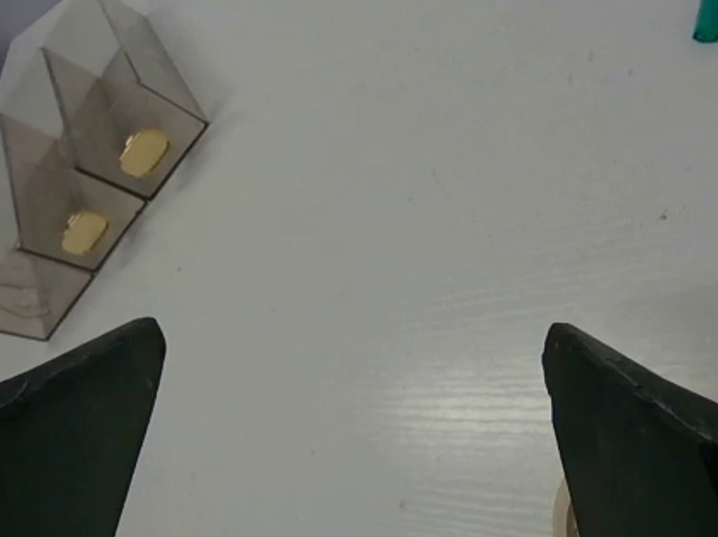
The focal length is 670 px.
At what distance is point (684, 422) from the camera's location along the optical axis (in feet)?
0.287

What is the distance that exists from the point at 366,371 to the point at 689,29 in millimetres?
203

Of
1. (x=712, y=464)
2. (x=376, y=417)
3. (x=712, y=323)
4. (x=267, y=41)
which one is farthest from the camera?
(x=267, y=41)

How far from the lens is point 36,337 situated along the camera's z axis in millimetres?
554

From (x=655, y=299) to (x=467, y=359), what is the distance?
3.22 inches

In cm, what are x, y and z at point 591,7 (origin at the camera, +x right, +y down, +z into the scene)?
(10.5, -11.8, 29.7)

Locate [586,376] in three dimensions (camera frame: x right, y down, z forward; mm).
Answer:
(40, 19, 118)

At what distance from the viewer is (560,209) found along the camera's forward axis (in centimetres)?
27.8

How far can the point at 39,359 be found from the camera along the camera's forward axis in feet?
1.801

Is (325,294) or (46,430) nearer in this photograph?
(46,430)

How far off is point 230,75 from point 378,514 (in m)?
0.329

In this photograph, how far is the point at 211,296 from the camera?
16.49 inches

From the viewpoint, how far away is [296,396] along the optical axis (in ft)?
1.134

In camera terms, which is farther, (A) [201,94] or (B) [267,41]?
(A) [201,94]

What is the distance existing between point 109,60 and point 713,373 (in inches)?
18.48

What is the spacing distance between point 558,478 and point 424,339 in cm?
8.6

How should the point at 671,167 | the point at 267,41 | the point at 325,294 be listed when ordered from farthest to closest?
the point at 267,41, the point at 325,294, the point at 671,167

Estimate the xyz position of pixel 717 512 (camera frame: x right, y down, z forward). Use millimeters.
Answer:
(40, 27, 73)

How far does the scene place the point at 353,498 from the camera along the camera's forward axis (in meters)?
0.303

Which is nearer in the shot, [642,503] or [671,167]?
[642,503]

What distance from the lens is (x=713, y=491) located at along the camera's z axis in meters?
0.074

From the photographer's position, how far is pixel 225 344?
39.6cm

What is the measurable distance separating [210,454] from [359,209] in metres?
0.160
